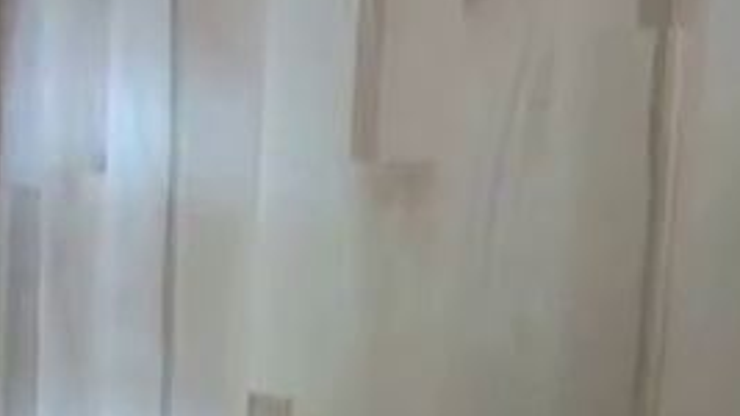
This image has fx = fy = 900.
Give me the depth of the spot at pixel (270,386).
About 37.2 cm
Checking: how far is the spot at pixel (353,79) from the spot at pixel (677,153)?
About 13.0 cm
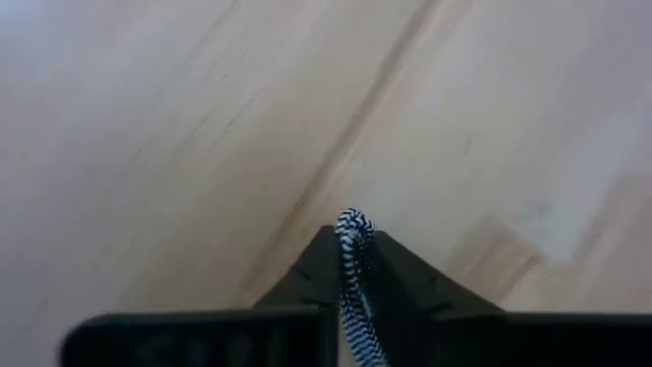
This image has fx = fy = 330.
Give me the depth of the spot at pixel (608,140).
About 13.4 cm
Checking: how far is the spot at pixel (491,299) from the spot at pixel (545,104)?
About 8.0 cm
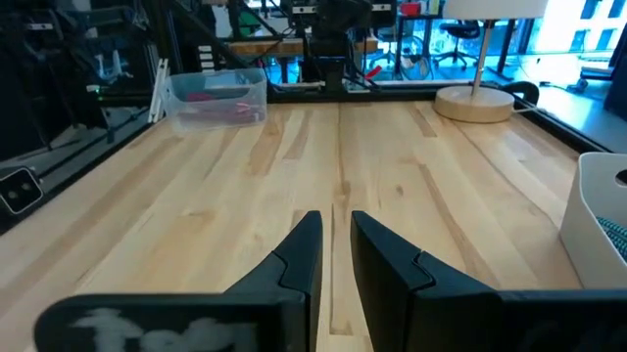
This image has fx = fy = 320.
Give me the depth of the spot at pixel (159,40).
About 68.7 cm
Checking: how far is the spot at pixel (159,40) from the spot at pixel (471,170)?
About 66.8 cm
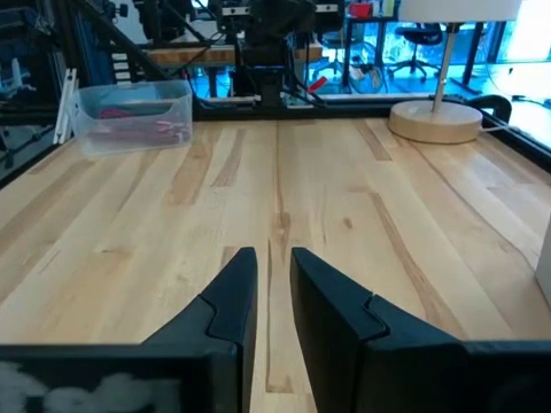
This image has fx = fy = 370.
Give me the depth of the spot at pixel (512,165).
About 53.6 cm
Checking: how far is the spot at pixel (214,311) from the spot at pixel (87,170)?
About 53.8 cm
